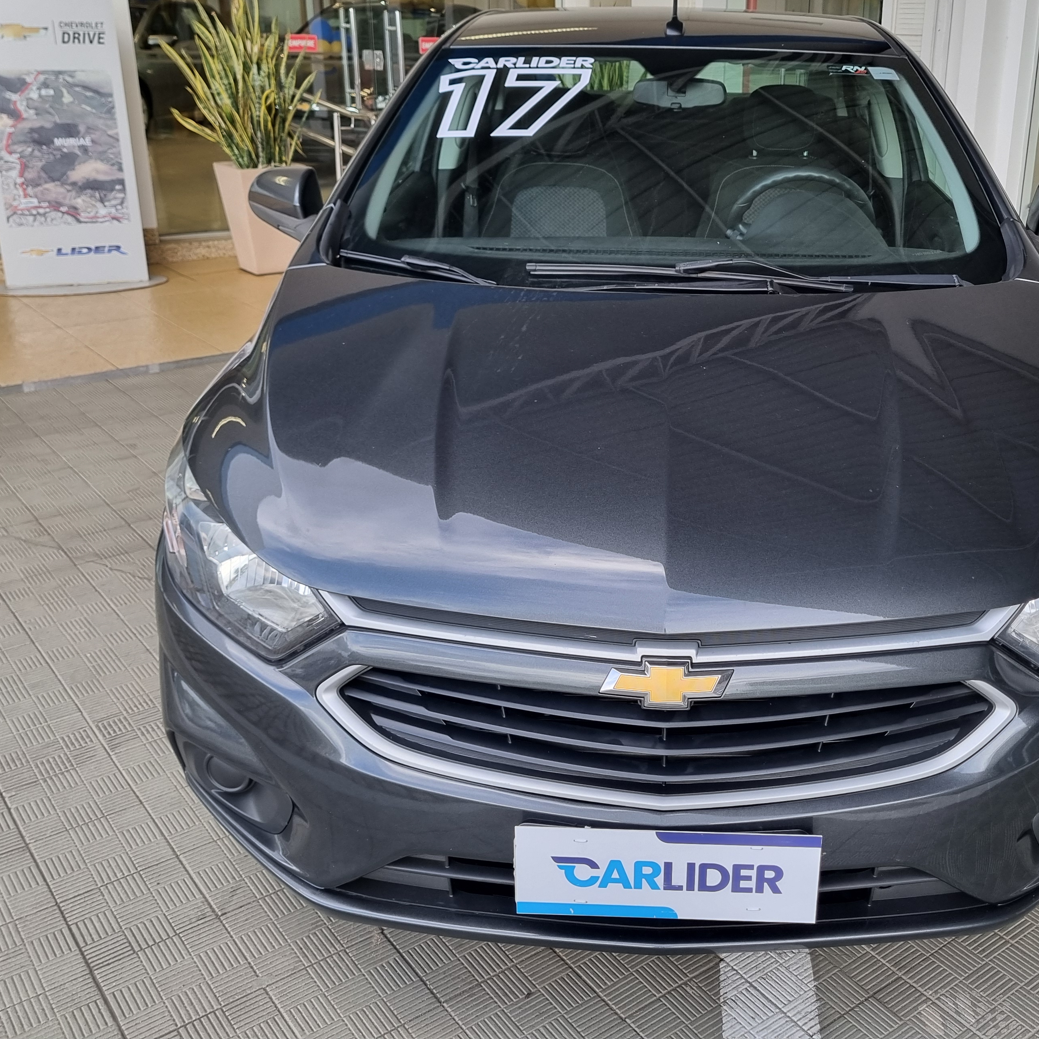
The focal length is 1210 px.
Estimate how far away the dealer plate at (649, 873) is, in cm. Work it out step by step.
Edges: (513, 869), (819, 879)
Physical span ≈ 40.4 cm
Span in the image = √((819 − 513)² + (879 − 869)²) = 306 px
Depth = focal length × physical span ÷ span in the image = 1210 × 40.4 ÷ 306 = 159.8 cm
